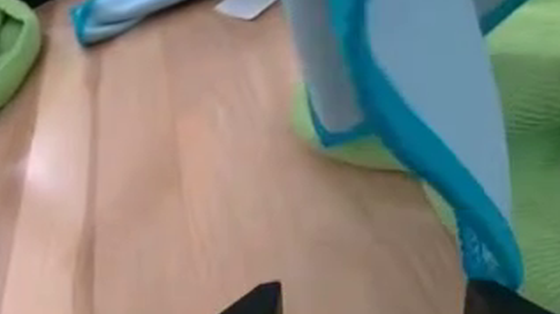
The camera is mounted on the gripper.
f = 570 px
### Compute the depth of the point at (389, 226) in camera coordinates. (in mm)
208 mm

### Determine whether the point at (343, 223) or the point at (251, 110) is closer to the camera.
the point at (343, 223)

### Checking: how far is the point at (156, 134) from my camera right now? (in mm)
317 mm

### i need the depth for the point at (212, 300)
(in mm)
214 mm

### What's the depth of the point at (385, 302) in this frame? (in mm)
185 mm

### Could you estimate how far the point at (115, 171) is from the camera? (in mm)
306 mm

